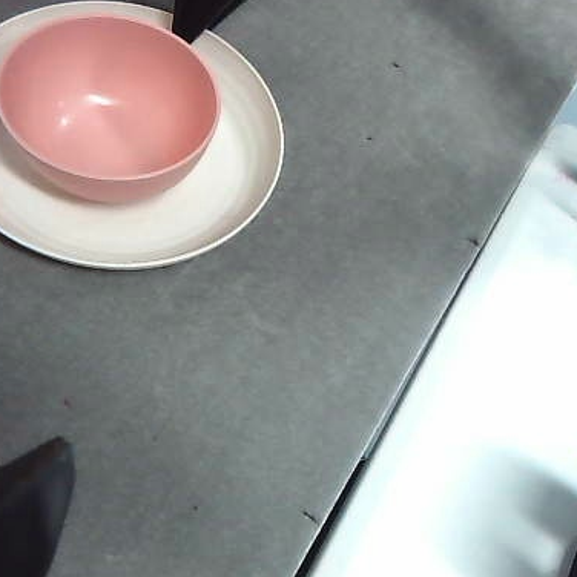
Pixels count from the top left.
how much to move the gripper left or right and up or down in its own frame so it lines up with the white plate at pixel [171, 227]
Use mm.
99 to the left and 43 down
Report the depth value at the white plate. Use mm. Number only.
419
